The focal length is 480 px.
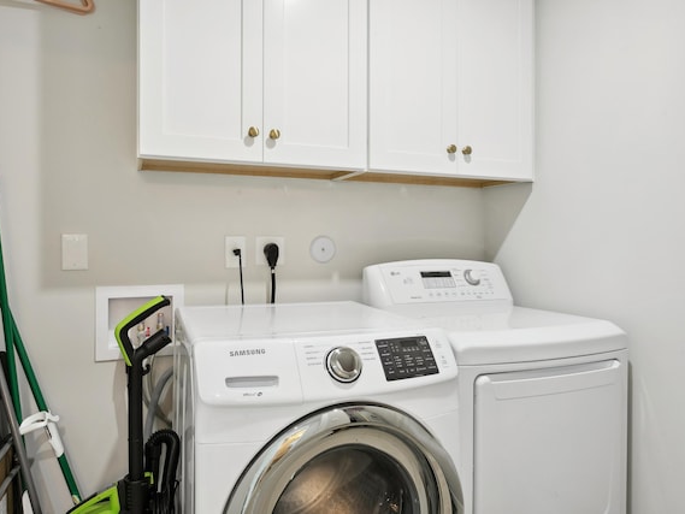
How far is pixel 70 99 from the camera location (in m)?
1.56

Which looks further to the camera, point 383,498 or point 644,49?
point 644,49

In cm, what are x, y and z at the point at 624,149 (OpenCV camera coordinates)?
(90, -34, 155)

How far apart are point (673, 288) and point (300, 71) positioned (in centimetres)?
129

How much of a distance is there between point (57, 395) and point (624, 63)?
83.8 inches

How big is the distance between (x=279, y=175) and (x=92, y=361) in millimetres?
928

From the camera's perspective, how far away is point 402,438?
1.12m

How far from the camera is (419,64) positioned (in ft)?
5.41

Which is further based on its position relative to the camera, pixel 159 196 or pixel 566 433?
pixel 159 196

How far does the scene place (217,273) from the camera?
5.73 ft

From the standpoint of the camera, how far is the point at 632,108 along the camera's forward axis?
60.0 inches

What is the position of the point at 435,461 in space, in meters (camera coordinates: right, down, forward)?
(0.22, 0.49, 1.14)

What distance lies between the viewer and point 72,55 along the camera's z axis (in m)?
1.56

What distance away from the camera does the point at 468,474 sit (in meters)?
1.24

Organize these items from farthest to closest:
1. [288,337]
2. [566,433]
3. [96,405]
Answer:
1. [96,405]
2. [566,433]
3. [288,337]

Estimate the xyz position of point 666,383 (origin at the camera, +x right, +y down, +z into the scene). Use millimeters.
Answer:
(956, 374, 1439)

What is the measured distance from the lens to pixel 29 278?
1.52 m

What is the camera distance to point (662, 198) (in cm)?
144

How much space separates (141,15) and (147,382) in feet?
3.86

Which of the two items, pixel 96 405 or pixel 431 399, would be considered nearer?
pixel 431 399

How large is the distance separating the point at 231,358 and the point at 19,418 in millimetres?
908

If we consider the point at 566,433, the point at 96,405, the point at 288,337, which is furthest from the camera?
the point at 96,405

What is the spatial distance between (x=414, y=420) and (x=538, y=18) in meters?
1.60
